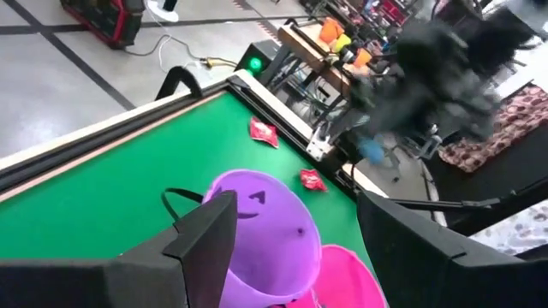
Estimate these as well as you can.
Robot, how far forward along the gripper's axis is the purple bucket at x=276, y=255 from your fingertips? Answer in inches. Roughly is fine. Spell it out.

Ten inches

camera image wise should i go up or down to be aiming at the purple bucket at x=276, y=255

Down

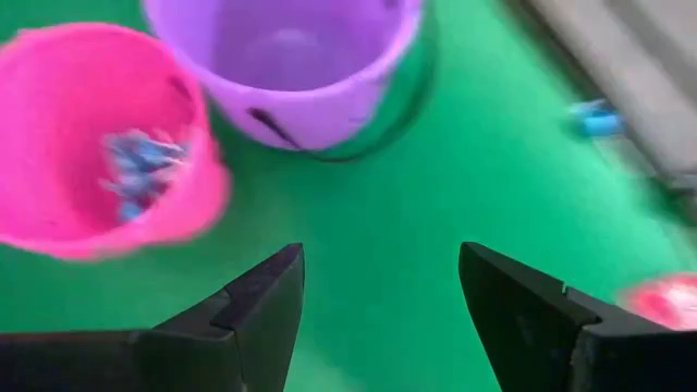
Robot, how far forward along the gripper's axis is the red packet at x=661, y=299 from your fingertips? Answer in inches. Roughly is fine. Spell it out.

Seven inches

camera image wise should i go up or down to be aiming at the red packet at x=661, y=299

Down

